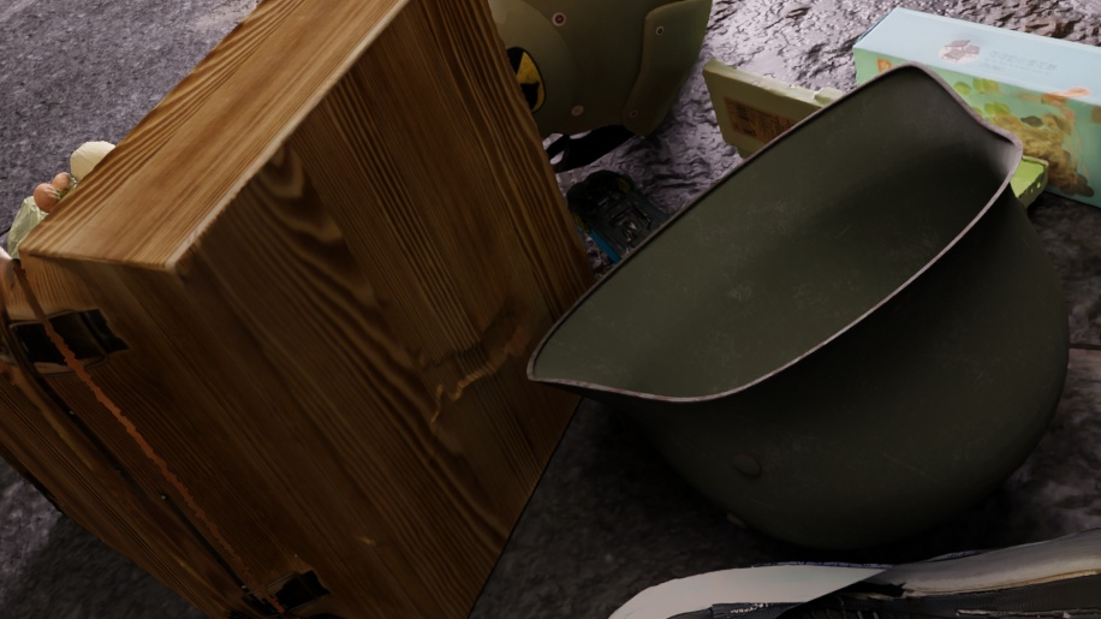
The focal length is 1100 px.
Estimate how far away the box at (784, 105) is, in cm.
66.3
